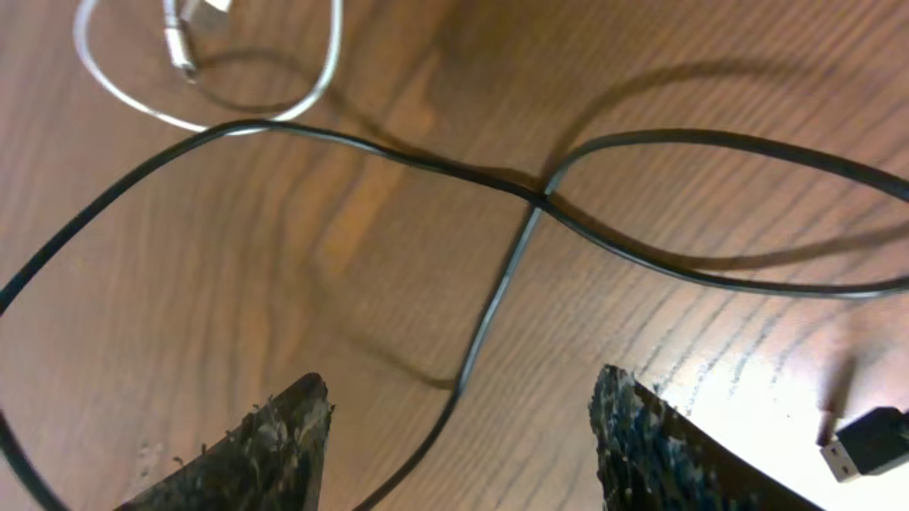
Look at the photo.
<question>Looking through the gripper camera, what's the vertical distance between the gripper's aim line and the black plug (metres)? No need to be exact. Tell me briefly.</question>
<answer>Go 0.06 m down.</answer>
<question>Need the left-right offset of the black plug wrt the fingertips. [metres] No need to be exact. Tell me briefly.</question>
<answer>Should be 0.14 m right.</answer>
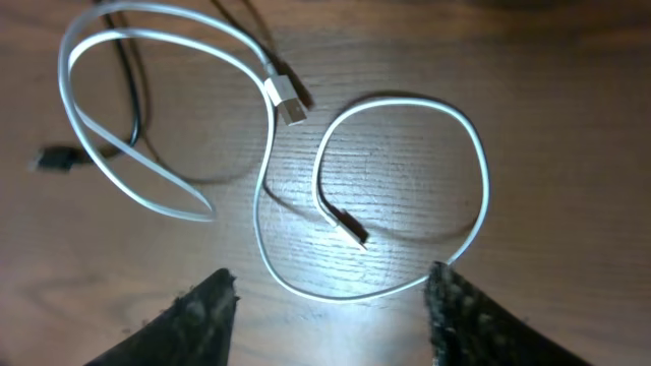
<question>Looking through the gripper camera, what's the vertical distance between the gripper's aim line and the small plug at <279, 86> (metres)? No need to be exact. Tell me briefly.</question>
<answer>Go 0.04 m up.</answer>
<question>Need the left-right offset of the small plug at <279, 86> wrt the fingertips. [metres] No need to be exact. Tell me briefly.</question>
<answer>Should be 0.02 m left.</answer>
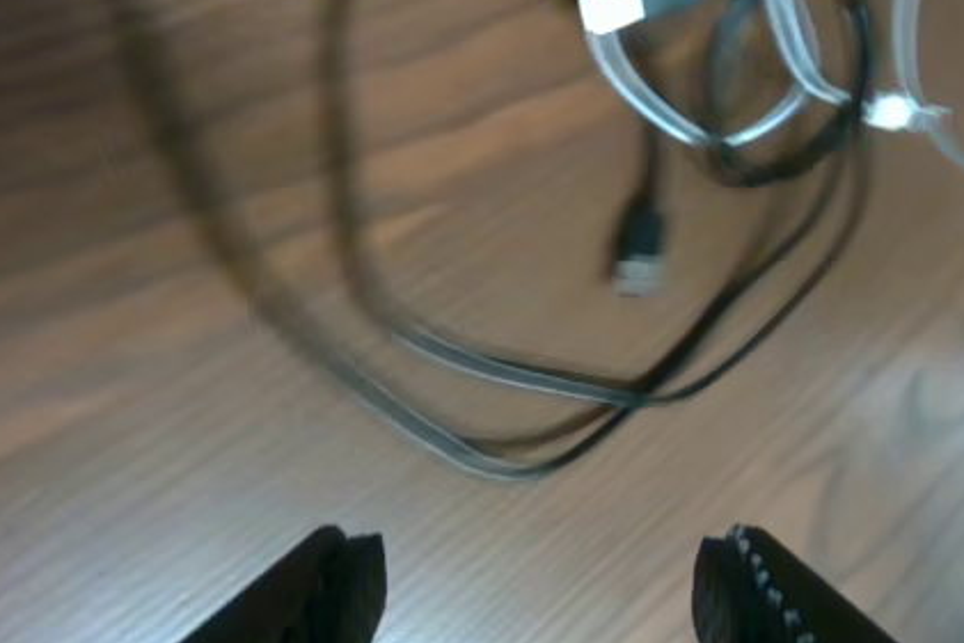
<question>Need the left-right offset of the small plug at <642, 225> wrt the fingertips. [metres] No need to be exact. Tell me briefly.</question>
<answer>Should be 0.04 m right.</answer>
